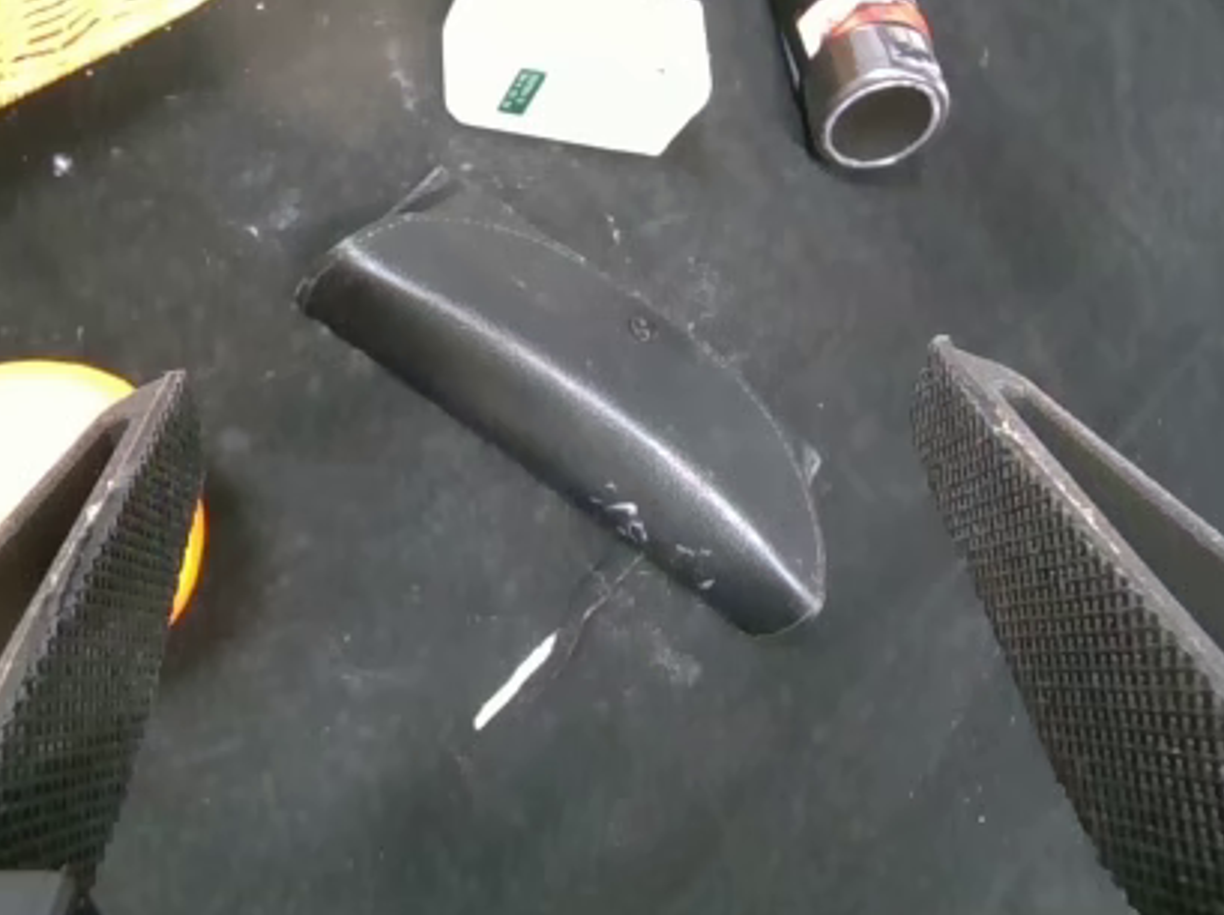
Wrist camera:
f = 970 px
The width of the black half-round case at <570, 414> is 6 cm.
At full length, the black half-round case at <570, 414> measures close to 16 cm.
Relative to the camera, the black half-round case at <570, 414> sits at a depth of 27 cm.
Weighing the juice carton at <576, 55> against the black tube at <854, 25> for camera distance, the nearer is the juice carton.
